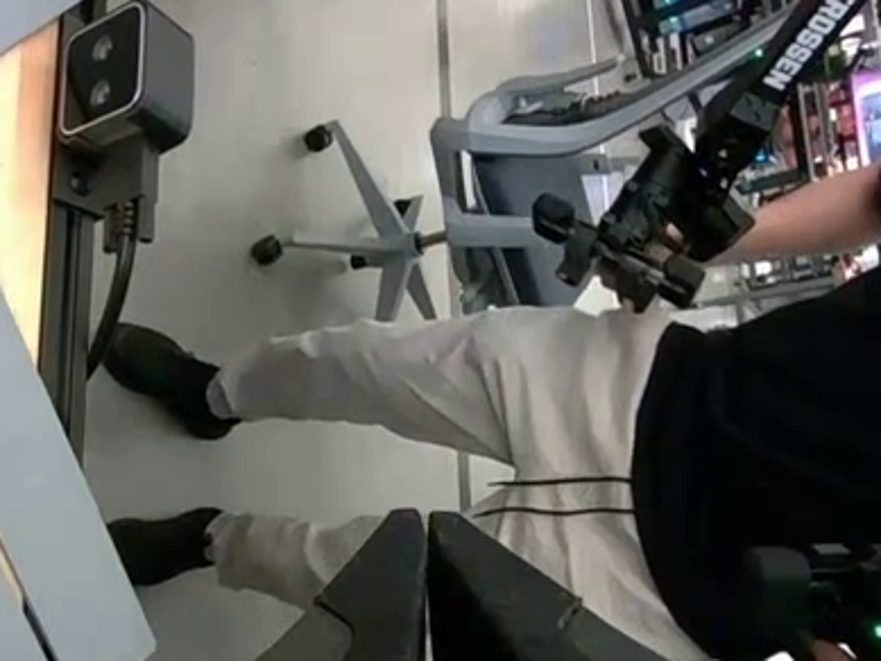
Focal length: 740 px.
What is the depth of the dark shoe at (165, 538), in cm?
124.6
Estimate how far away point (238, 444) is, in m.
1.490
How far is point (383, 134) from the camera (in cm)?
207.5
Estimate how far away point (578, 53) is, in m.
3.729
